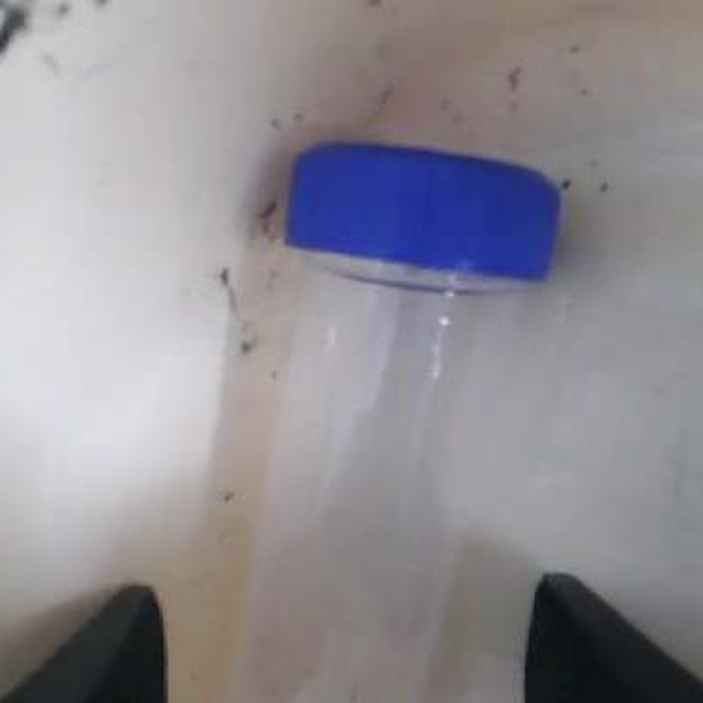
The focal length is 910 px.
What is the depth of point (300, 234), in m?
0.099
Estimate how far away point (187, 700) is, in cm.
12.7
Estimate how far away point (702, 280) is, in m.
0.101
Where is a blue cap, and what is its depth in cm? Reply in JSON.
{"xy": [417, 208], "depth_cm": 9.2}
